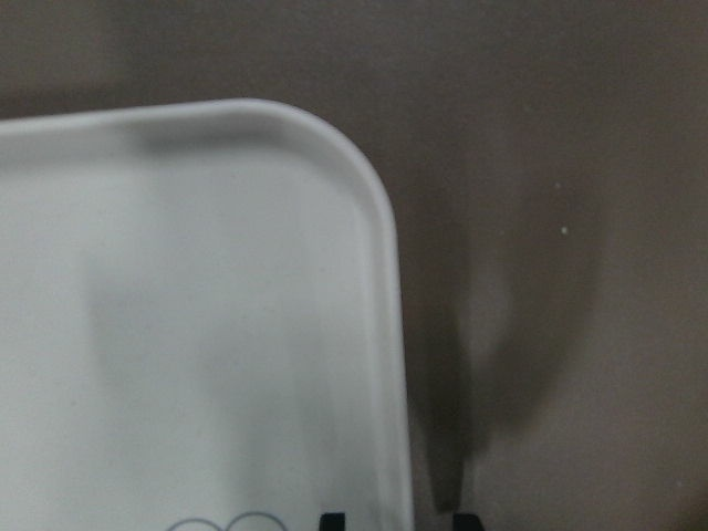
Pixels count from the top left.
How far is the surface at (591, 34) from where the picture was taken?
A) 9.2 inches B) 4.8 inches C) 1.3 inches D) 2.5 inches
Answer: B
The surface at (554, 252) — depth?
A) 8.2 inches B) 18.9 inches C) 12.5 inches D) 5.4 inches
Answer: D
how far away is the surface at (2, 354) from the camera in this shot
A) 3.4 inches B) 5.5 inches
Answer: B
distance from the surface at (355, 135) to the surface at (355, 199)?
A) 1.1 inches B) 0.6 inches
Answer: B
